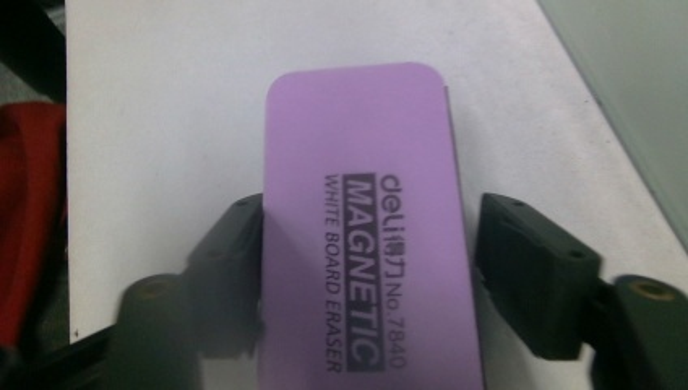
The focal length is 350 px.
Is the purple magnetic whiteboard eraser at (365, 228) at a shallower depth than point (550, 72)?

Yes.

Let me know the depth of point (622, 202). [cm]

Maybe 11.0 centimeters.

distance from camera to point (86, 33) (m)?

It's roughly 0.154 meters from the lens.

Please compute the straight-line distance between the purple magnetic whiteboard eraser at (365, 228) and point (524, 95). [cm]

Just about 8.6 centimeters.

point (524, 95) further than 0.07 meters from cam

Yes.

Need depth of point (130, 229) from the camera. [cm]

About 12.4 centimeters from the camera.

